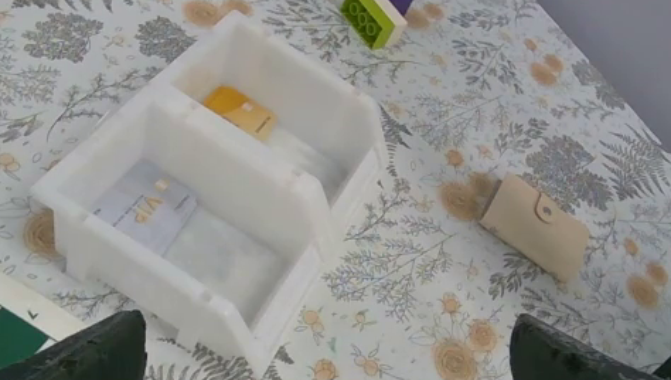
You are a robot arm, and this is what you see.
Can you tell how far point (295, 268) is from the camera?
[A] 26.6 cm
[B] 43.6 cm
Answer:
[B]
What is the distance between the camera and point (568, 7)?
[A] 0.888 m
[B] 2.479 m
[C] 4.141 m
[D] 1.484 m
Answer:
[A]
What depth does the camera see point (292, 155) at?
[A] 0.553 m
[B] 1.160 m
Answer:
[A]
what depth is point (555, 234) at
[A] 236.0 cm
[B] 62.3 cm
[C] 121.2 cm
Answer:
[B]
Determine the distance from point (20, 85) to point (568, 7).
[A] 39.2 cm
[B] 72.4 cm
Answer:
[B]
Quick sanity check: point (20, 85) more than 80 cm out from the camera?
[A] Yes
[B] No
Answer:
[B]
